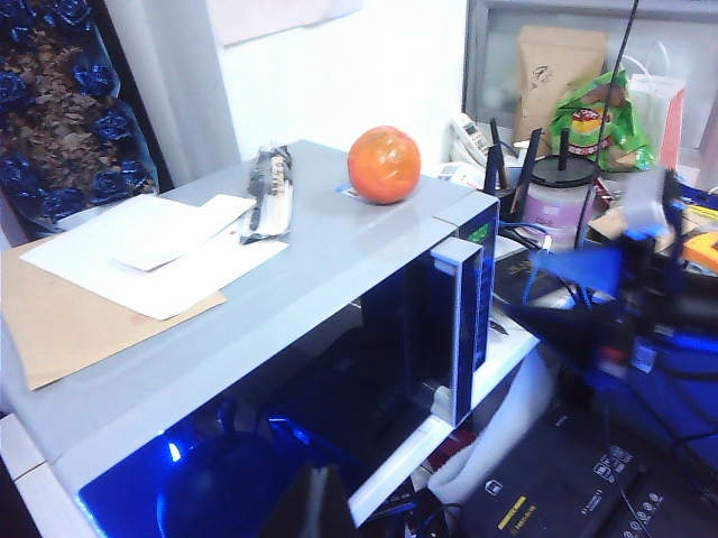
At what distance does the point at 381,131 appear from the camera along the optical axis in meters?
0.50

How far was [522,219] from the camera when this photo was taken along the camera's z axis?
961mm

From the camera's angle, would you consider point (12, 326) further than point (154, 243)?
No

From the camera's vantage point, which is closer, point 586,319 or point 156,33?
point 586,319

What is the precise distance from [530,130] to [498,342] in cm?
58.3

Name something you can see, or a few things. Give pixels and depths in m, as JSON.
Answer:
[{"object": "orange", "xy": [383, 165], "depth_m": 0.493}, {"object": "black packet", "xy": [269, 191], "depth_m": 0.556}]

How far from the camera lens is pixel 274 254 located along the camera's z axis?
1.527 feet

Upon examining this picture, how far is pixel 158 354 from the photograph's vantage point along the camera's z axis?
0.36 metres

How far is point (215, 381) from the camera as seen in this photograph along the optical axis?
0.34 meters

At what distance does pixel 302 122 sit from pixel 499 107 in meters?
0.63

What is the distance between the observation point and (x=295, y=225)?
0.51 meters

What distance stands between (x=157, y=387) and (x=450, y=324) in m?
0.28

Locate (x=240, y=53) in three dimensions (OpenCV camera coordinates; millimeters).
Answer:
(-185, -314, 740)

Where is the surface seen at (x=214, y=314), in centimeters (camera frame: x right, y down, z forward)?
(-12.1, 3.5, 40.0)

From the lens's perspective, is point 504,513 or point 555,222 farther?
point 555,222

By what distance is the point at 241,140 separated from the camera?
79.5cm

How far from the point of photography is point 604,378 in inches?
13.89

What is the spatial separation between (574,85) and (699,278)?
0.77 metres
